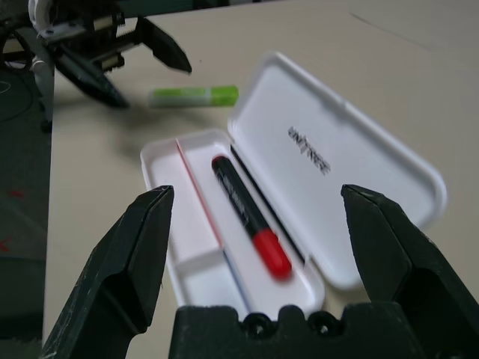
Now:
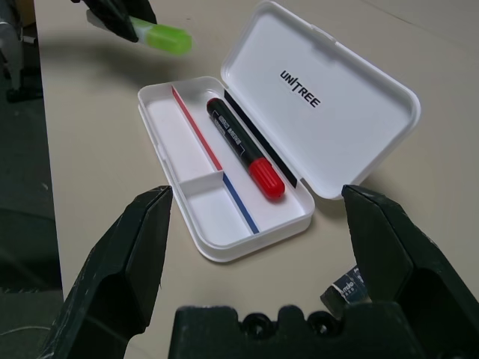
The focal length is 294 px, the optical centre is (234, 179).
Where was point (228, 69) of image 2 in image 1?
[235, 121]
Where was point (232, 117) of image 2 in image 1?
[237, 177]
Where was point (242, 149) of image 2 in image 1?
[246, 216]
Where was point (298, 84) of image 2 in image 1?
[306, 144]
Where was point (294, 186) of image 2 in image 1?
[302, 265]
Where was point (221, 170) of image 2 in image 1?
[223, 243]
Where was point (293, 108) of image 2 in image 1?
[302, 171]
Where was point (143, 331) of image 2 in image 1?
on the gripper
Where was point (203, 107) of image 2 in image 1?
[207, 164]
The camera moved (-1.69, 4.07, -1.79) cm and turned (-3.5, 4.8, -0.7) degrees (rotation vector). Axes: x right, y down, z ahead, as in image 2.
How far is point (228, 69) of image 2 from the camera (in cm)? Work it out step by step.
Same point in image 1: (235, 121)
Lens distortion: small
Corrected for the turn = (235, 121) rotated by (3.5, -4.8, 0.7) degrees = (211, 102)
Shift in y = 102 - 69 = 33 px
Pixels from centre = 102 - 179 = -77 px
Depth = (focal length * move down - pixels from centre * move ahead) / shift = (294 * 4.07 - (-77) * (-1.79)) / 33 = (1196.58 - 137.83) / 33 = 1058.75 / 33 = 32.1 cm
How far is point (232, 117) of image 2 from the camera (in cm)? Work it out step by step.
Same point in image 1: (237, 177)
Lens distortion: small
Corrected for the turn = (237, 177) rotated by (3.5, -4.8, 0.7) degrees = (212, 159)
Shift in y = 159 - 117 = 42 px
Pixels from centre = 159 - 179 = -20 px
Depth = (focal length * move down - pixels from centre * move ahead) / shift = (294 * 4.07 - (-20) * (-1.79)) / 42 = (1196.58 - 35.8) / 42 = 1160.78 / 42 = 27.6 cm
